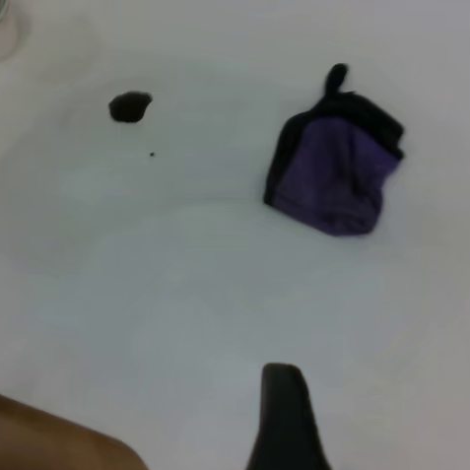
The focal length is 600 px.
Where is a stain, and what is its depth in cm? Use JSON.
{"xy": [127, 108], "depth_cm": 56.9}
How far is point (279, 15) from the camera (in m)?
0.600
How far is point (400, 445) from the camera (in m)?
0.441
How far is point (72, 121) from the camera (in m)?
0.567
